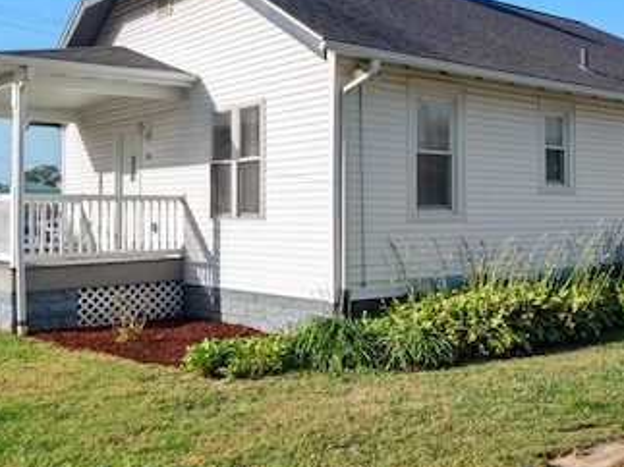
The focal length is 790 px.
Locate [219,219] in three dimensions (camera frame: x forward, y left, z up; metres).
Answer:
(11.07, 1.23, 0.21)

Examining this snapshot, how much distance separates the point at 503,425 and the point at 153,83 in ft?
25.1

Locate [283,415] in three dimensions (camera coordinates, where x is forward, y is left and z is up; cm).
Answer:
(608, 20, -134)

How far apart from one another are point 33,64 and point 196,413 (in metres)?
5.79

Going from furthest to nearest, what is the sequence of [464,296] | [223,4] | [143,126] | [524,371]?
[143,126]
[223,4]
[464,296]
[524,371]

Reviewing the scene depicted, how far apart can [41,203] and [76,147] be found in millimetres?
4156

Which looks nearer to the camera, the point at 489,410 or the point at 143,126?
the point at 489,410

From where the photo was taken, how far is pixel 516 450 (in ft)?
16.4

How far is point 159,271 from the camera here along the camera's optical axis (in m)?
11.5

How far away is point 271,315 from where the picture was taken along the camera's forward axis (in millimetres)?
10103

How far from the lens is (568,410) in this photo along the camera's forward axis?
19.5ft

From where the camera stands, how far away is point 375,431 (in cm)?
555

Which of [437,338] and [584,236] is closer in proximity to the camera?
[437,338]

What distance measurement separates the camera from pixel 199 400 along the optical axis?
669cm

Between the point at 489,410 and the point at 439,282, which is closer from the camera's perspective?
the point at 489,410

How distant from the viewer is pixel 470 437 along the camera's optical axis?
17.5 feet

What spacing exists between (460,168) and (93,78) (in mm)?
4962

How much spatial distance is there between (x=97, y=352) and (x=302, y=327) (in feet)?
7.75

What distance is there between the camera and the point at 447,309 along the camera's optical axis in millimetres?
8629

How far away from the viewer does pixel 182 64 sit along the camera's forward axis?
11.8 metres

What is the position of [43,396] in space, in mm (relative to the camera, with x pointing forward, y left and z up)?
(7075, 2187, -1329)

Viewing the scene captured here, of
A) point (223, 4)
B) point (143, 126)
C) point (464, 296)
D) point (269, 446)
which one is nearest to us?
point (269, 446)

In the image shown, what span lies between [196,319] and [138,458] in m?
6.32
